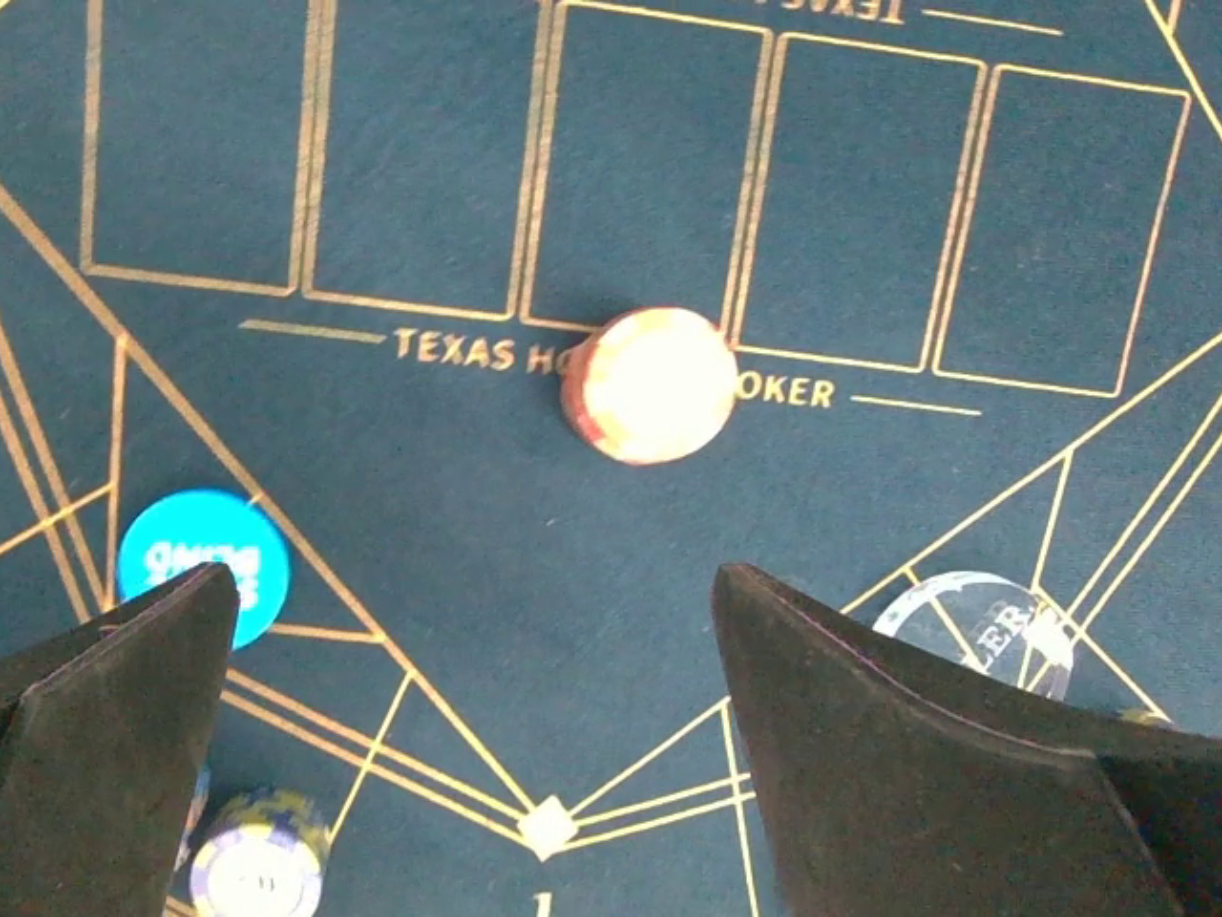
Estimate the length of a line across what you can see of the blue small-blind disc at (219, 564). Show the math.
Physical size ≈ 4.9 cm
Edges: (132, 525), (285, 594)
Apparent size = √((285 - 132)² + (594 - 525)²) = 168 px
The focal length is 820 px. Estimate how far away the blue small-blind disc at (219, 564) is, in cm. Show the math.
Distance from the camera = focal length × physical size / apparent size = 820 × 4.9 / 168 = 23.9 cm
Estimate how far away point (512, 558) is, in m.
0.253
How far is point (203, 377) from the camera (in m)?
0.239
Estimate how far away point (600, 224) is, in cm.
23.6
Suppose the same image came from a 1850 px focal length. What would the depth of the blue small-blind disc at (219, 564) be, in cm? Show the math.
Distance from the camera = focal length × physical size / apparent size = 1850 × 4.9 / 168 = 54.0 cm
